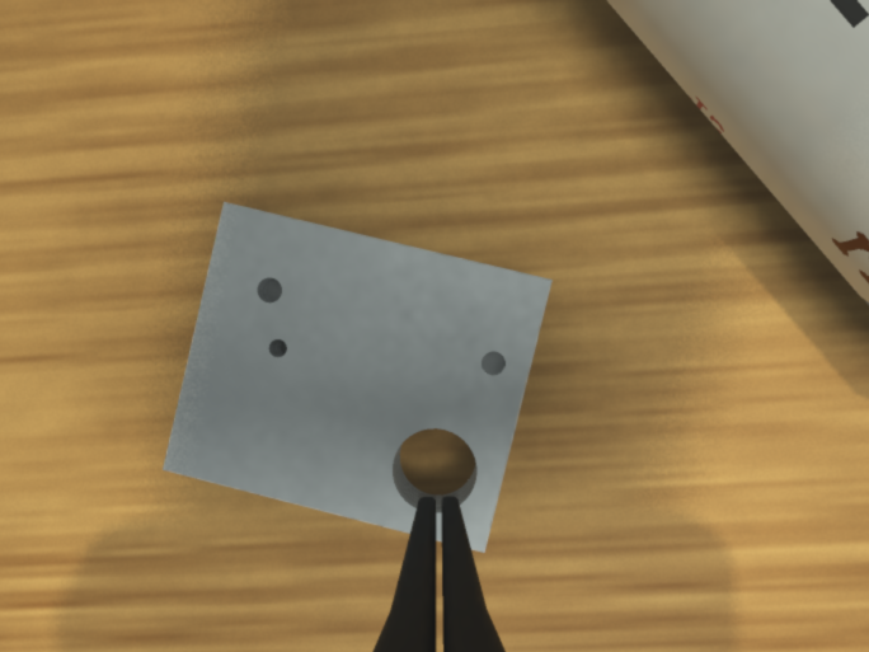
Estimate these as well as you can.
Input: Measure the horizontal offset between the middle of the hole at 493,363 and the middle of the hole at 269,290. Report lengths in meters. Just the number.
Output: 0.057
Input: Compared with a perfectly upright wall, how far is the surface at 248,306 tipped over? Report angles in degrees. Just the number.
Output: 90
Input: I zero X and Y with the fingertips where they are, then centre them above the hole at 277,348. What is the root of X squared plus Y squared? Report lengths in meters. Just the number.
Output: 0.053
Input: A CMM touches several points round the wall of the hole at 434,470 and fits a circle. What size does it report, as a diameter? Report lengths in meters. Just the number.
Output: 0.021
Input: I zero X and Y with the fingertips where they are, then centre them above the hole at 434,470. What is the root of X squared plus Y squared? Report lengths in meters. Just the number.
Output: 0.005
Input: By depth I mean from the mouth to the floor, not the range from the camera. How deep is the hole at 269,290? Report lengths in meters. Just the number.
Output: 0.006
